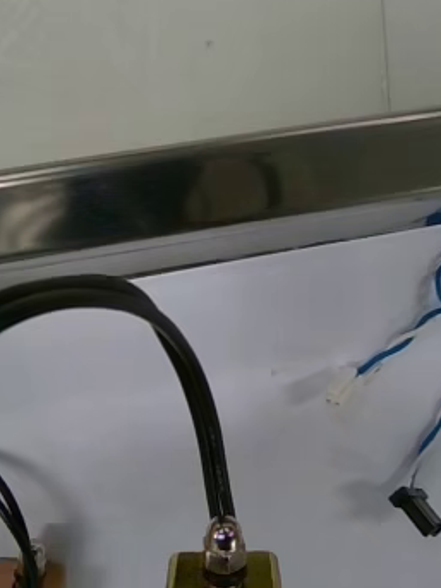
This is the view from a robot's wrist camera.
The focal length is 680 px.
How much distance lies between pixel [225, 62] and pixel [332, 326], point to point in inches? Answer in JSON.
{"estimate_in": 2.1}

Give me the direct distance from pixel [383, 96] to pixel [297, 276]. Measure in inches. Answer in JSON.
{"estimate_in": 1.5}

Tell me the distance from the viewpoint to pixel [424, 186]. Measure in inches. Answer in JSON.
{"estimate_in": 3.9}

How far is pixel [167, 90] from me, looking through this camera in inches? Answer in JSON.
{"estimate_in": 4.7}

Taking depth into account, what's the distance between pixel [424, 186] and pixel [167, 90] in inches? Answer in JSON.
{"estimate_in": 1.9}

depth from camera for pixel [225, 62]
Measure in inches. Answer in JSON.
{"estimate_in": 4.7}

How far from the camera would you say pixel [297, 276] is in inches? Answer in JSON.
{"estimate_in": 5.2}

